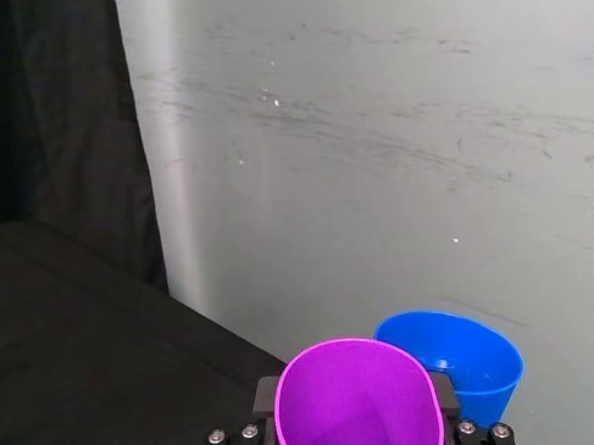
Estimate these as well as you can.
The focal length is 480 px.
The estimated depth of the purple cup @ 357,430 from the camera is 0.16m.
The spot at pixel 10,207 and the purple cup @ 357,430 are 0.79m apart.
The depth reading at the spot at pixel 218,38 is 0.80m.
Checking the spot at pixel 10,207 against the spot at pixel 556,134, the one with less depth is the spot at pixel 556,134.
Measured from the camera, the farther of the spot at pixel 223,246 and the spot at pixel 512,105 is the spot at pixel 223,246.
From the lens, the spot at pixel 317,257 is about 0.81m away.
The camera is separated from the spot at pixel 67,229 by 0.87m.
